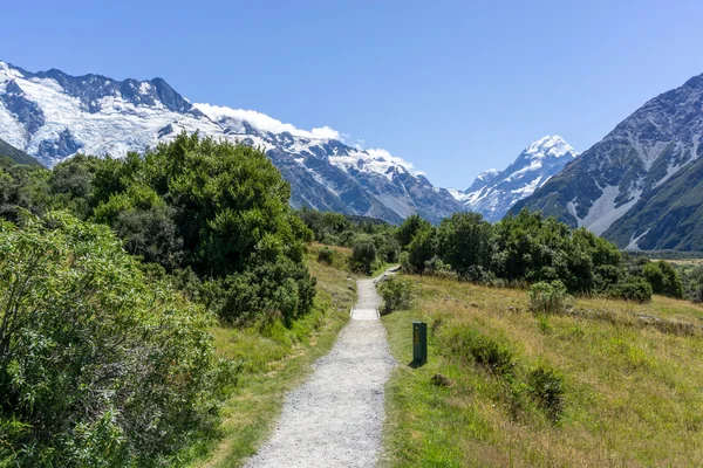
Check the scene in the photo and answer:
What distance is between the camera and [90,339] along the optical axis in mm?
5867

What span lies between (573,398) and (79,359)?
40.4 feet

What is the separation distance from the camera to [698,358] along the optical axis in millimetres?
15703

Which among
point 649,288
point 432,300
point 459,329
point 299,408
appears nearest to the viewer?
point 299,408

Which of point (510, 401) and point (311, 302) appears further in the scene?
point (311, 302)

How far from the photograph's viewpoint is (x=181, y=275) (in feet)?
59.9

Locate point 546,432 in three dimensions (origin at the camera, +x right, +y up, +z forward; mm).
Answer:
(4497, -4578, 9422)

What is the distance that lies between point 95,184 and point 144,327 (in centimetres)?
2704

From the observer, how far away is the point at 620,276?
42.9 metres

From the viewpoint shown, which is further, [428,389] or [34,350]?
[428,389]

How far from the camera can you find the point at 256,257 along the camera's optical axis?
791 inches

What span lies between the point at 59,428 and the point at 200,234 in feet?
51.0

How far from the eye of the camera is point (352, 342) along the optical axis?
56.2 feet

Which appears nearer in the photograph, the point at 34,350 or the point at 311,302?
the point at 34,350

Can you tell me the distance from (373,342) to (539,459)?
9.71 m

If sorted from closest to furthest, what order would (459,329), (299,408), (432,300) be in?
(299,408), (459,329), (432,300)

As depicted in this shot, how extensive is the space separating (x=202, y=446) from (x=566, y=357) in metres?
12.6

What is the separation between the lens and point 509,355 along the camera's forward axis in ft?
42.1

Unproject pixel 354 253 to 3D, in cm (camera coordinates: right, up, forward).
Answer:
(37, -241, 5097)

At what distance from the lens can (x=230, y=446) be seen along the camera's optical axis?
26.0 feet

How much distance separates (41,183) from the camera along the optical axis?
153 feet

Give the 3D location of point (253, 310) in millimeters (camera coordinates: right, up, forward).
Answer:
(-4107, -3222, 17156)

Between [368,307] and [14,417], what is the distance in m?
21.3
